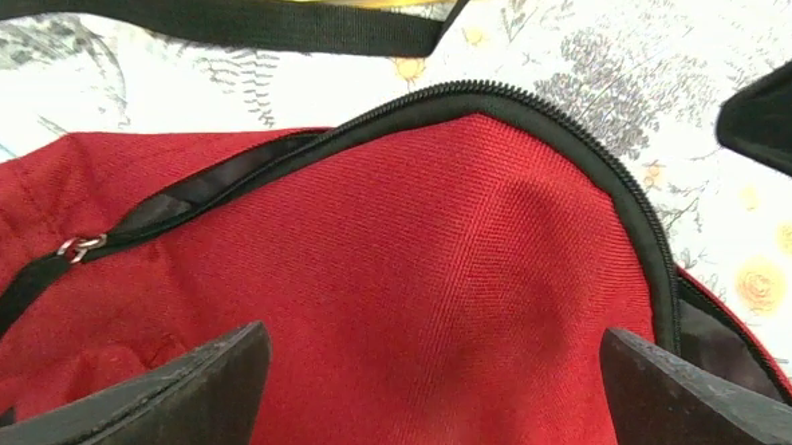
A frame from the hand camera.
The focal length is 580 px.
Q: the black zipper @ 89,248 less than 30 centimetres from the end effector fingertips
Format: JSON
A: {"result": true}
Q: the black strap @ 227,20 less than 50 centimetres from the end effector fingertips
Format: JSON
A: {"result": true}
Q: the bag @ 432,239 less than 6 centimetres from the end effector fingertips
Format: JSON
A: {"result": true}
